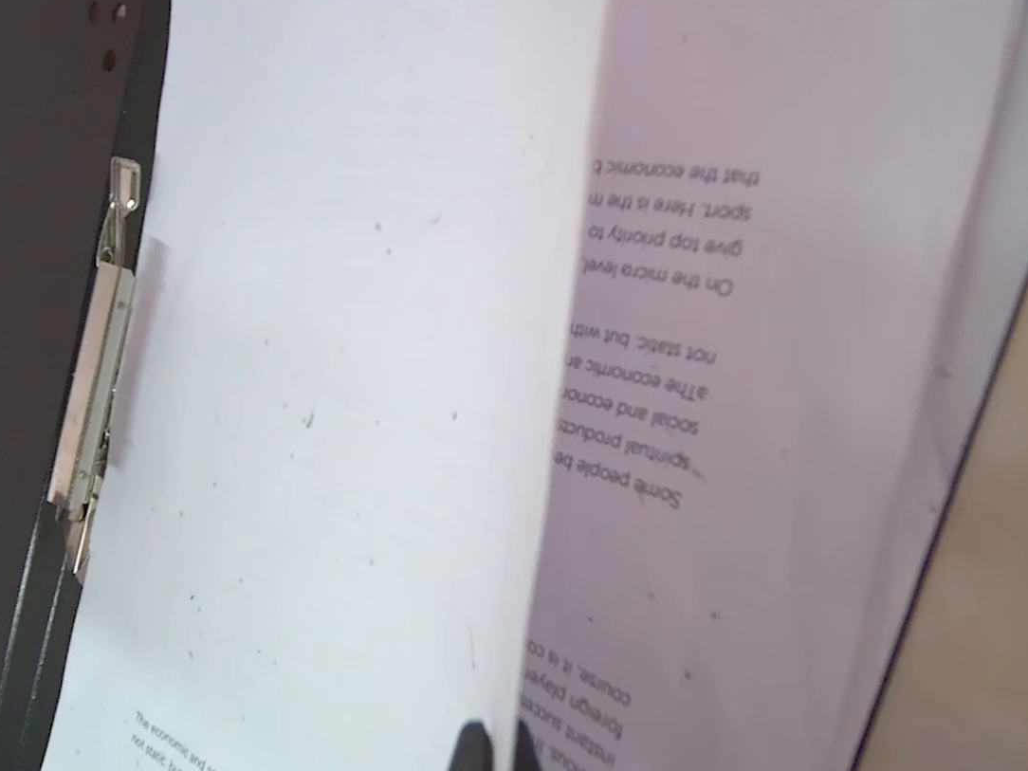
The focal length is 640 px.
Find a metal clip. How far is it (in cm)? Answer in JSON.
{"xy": [81, 456], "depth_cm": 19.6}
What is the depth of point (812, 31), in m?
0.118
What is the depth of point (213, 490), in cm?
18.1
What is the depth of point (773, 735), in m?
0.112
